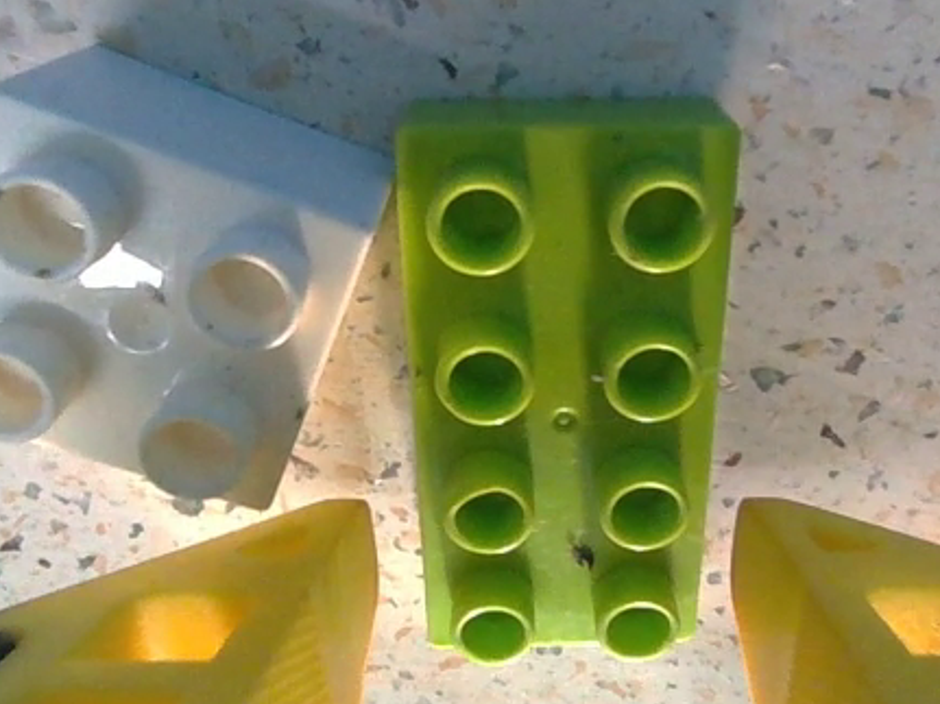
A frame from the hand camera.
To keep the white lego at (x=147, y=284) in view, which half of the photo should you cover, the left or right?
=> right
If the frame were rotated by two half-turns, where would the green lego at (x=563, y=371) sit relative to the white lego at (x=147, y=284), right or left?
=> right
